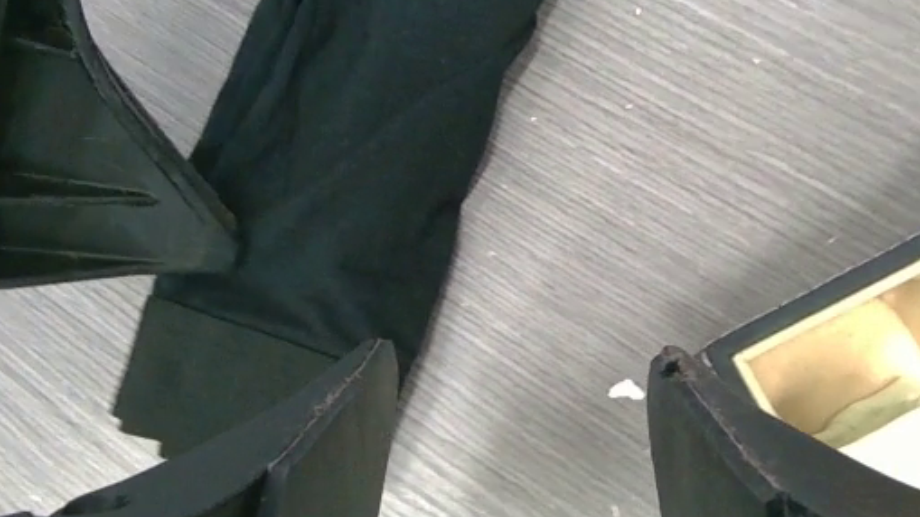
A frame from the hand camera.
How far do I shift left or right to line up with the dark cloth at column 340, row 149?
2.3 inches left
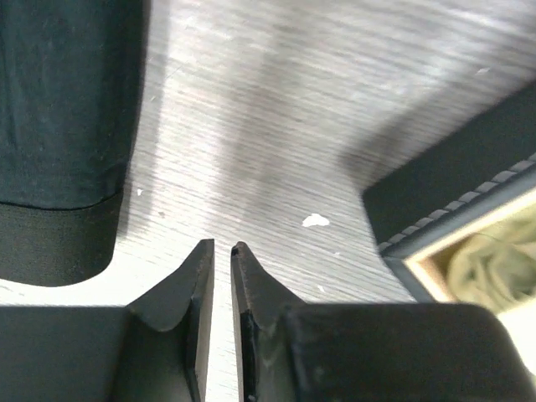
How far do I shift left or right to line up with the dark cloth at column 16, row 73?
2.8 inches left
